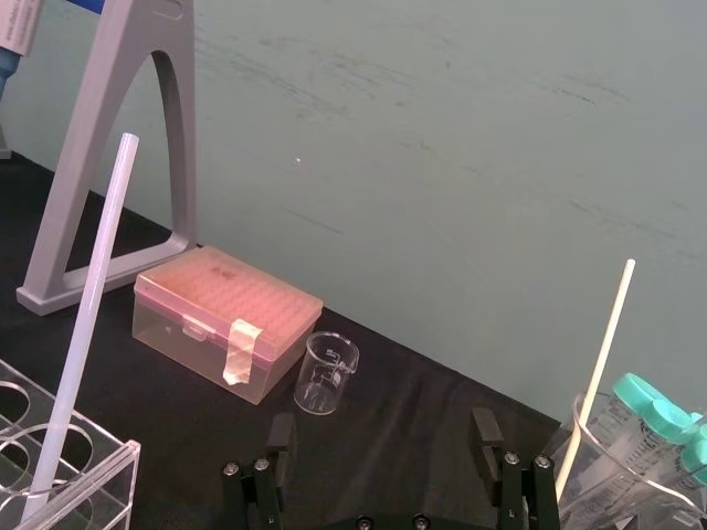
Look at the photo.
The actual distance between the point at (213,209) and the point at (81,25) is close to 37 cm.
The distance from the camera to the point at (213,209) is 78 cm.
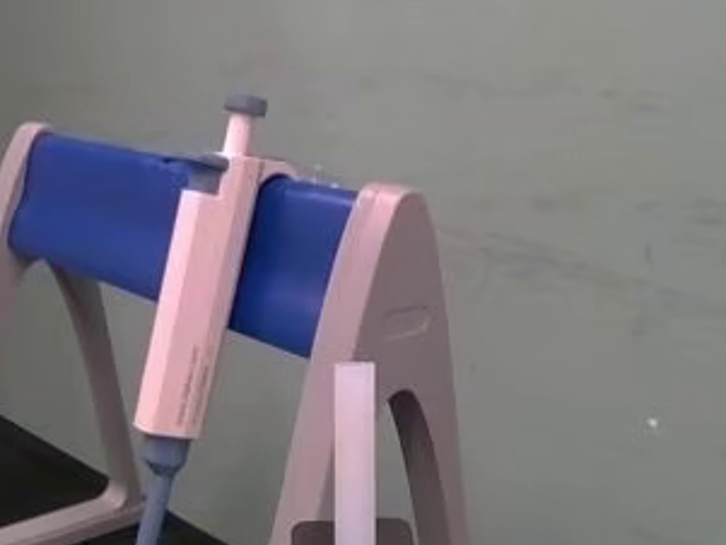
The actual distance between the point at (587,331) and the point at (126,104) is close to 58 cm.
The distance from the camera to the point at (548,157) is 73 cm.
